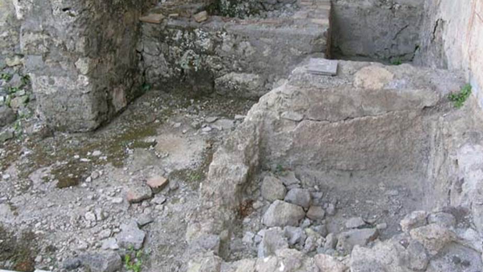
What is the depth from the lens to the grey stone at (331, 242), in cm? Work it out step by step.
Edges: (331, 232), (331, 249)
Physical size across the view ≈ 8.0 cm
Size in pixels = 249 - 232 = 17 px
Focal length ≈ 470 px
Distance from the camera = focal length * physical size / size in pixels = 470 * 8.0 / 17 = 221.2 cm
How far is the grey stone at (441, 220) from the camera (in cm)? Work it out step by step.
Edges: (428, 216), (456, 222)
Physical size across the view ≈ 11.4 cm
Size in pixels = sqrt((456 - 428)^2 + (222 - 216)^2) = 29 px
Distance from the camera = focal length * physical size / size in pixels = 470 * 11.4 / 29 = 184.8 cm
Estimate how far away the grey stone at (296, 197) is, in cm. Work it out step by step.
Edges: (287, 192), (311, 202)
Physical size across the view ≈ 14.5 cm
Size in pixels = sqrt((311 - 287)^2 + (202 - 192)^2) = 26 px
Distance from the camera = focal length * physical size / size in pixels = 470 * 14.5 / 26 = 262.1 cm
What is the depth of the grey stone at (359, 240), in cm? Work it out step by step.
Edges: (336, 248), (376, 228)
Physical size across the view ≈ 21.7 cm
Size in pixels = sqrt((376 - 336)^2 + (248 - 228)^2) = 45 px
Distance from the camera = focal length * physical size / size in pixels = 470 * 21.7 / 45 = 226.6 cm
